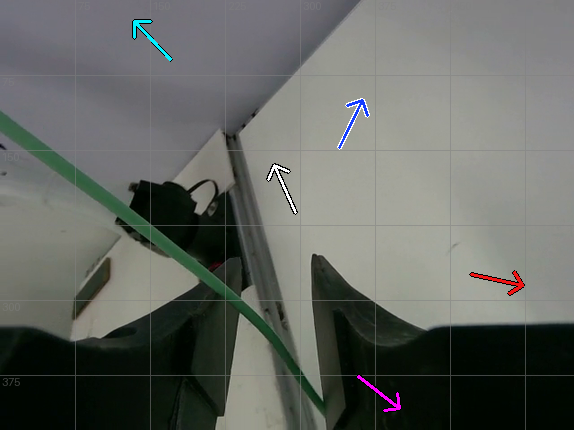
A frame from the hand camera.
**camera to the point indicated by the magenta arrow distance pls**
Estimated at 0.040 m.

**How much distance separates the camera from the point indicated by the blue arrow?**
It's 0.450 m away.

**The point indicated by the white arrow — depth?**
Approximately 0.536 m.

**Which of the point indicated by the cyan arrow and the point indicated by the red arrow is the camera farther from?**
The point indicated by the cyan arrow, by depth.

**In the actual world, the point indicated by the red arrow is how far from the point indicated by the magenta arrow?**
It comes to 0.259 m.

